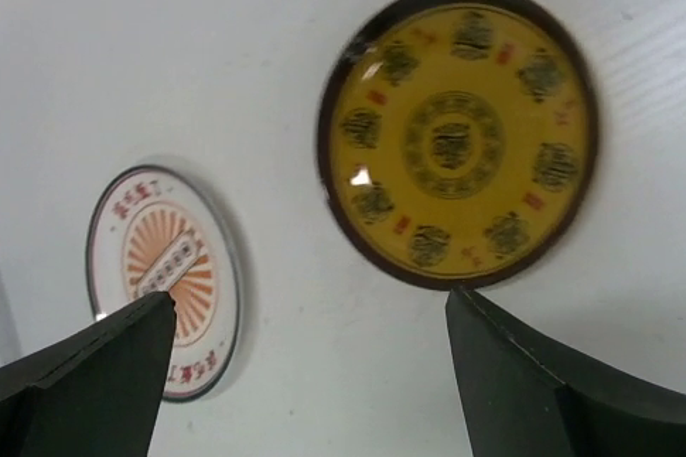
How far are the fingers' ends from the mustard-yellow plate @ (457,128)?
About 0.166m
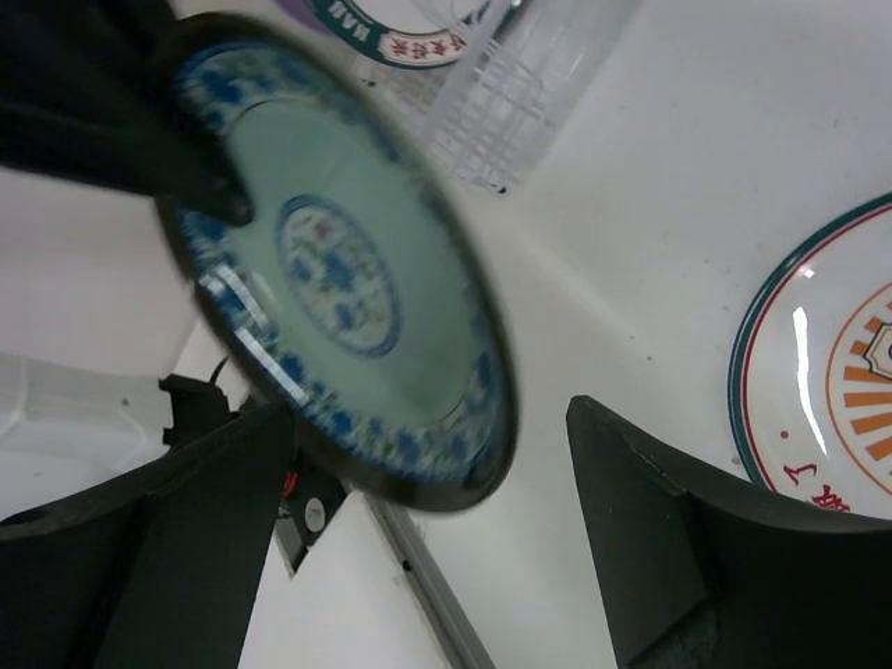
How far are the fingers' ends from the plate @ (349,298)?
About 0.046m
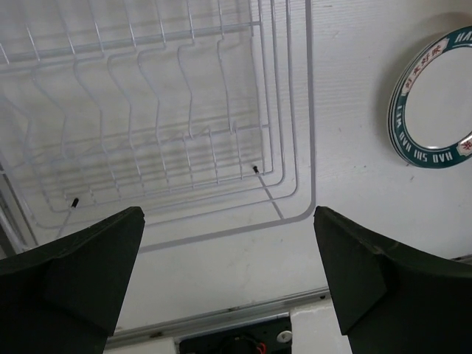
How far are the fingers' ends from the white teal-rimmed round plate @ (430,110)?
About 0.367m
